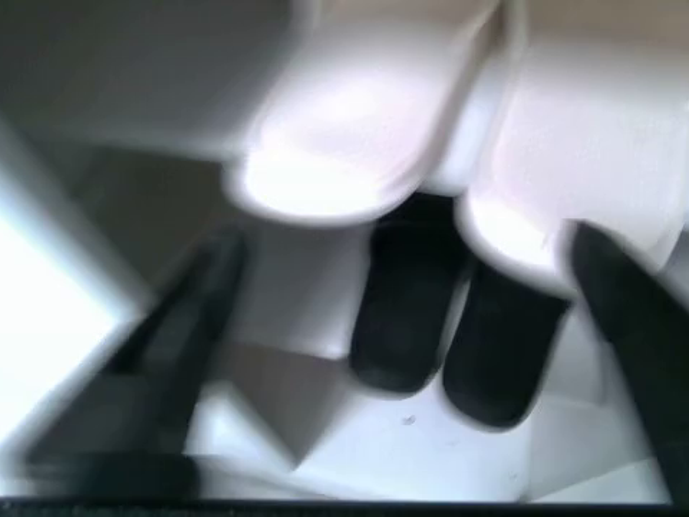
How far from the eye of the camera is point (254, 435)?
0.440 m

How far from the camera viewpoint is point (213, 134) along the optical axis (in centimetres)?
18.3

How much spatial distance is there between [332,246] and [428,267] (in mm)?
93

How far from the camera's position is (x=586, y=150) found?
0.156 m

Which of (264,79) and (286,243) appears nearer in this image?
(264,79)

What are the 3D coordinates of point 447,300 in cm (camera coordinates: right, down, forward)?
(8.4, 3.5, 38.3)

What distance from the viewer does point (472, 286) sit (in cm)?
38.2

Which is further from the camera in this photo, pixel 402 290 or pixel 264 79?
pixel 402 290

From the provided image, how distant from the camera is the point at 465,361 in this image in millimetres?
352

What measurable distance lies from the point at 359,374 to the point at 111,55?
0.263 m

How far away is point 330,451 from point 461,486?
0.157m

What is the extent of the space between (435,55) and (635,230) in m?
0.102

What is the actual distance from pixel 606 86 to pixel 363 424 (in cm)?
49.3

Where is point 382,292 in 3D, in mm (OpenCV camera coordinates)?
(31, 28, 387)

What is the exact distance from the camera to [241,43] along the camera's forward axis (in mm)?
209

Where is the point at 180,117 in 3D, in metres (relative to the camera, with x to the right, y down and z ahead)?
(-0.064, -0.055, 0.187)

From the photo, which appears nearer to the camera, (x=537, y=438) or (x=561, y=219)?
(x=561, y=219)

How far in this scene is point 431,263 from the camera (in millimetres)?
394

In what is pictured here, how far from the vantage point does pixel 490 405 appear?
1.108 ft

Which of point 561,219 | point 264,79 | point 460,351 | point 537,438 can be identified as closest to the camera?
point 561,219

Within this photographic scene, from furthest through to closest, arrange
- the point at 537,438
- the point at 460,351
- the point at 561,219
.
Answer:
the point at 537,438
the point at 460,351
the point at 561,219

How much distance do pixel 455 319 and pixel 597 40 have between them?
24.3 cm

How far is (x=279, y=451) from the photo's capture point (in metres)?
0.501
